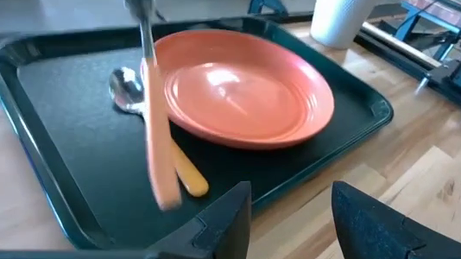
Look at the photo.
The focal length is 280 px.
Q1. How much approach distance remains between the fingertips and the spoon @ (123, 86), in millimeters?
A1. 240 mm

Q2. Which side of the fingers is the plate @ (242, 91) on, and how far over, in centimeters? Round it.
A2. left by 5 cm

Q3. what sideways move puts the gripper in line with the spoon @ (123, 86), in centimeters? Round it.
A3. left by 19 cm

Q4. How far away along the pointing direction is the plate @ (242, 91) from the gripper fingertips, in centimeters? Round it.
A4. 30 cm

